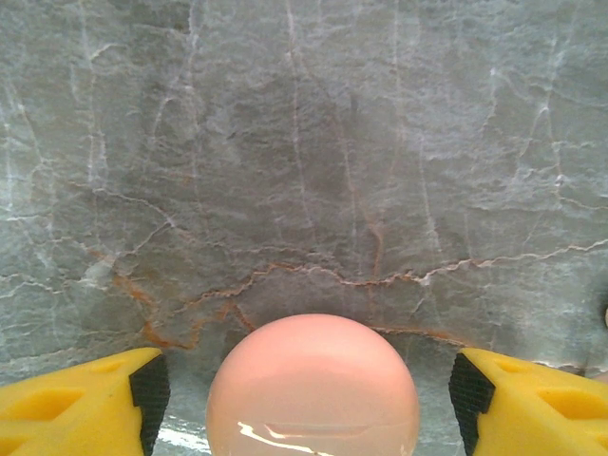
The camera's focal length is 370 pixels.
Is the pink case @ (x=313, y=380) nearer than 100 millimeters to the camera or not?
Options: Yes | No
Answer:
Yes
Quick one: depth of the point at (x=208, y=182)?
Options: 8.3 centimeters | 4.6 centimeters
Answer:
8.3 centimeters
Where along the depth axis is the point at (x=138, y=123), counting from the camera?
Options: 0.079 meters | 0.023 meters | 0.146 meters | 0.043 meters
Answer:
0.079 meters
